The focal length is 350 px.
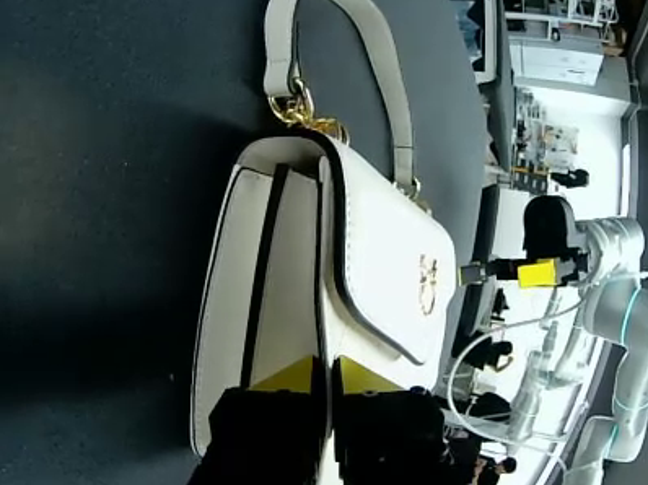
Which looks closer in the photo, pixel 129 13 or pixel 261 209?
pixel 129 13

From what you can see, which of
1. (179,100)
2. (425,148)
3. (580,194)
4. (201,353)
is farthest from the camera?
(580,194)

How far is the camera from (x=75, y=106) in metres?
0.07

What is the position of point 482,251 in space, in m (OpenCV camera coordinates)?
(0.721, 0.042, 1.452)

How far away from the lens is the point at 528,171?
167.73 inches

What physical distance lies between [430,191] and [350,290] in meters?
0.30

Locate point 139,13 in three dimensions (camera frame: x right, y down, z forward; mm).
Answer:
(-58, -71, 79)

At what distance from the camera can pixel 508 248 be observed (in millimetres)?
1495

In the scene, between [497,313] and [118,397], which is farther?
[497,313]

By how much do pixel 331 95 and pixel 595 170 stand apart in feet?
19.23

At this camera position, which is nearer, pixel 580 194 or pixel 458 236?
pixel 458 236

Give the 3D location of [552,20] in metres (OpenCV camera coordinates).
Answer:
(2.552, -2.468, 2.601)

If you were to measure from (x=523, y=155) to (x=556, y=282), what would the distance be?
5.17 metres

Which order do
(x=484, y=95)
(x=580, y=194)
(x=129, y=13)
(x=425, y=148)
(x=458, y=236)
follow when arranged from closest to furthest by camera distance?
(x=129, y=13), (x=425, y=148), (x=458, y=236), (x=484, y=95), (x=580, y=194)

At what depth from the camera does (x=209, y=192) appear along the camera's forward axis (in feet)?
0.40

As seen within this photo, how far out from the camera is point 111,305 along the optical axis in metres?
0.09

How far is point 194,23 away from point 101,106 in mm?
46

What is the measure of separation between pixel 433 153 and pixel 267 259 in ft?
1.00

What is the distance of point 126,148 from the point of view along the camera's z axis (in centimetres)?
8.9

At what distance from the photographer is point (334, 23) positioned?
16.7 centimetres

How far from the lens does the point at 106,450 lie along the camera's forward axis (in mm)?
90

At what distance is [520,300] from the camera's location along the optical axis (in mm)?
4531

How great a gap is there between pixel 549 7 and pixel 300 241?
14.142 feet
